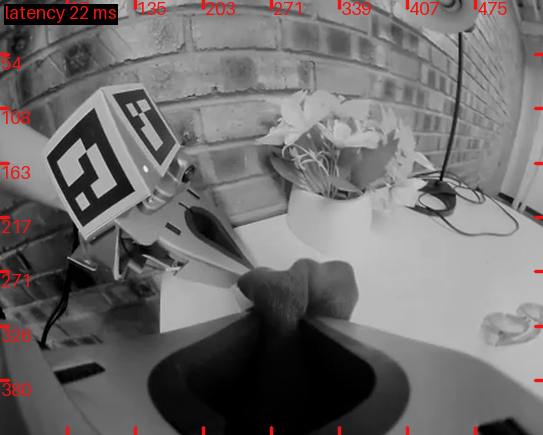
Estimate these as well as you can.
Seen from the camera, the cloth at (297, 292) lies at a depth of 8.6 centimeters.
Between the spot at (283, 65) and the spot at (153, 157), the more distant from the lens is the spot at (283, 65).
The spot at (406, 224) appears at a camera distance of 28.2 centimeters.
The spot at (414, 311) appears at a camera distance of 15.3 centimeters.
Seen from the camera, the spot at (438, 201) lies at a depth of 33.0 centimeters.
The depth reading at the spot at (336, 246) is 23.2 centimeters.
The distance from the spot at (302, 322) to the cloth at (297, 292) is 1.4 centimeters.
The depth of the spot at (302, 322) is 7.7 centimeters.
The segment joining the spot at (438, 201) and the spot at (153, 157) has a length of 50.1 centimeters.
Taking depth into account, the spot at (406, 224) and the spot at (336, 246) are 16.4 centimeters apart.
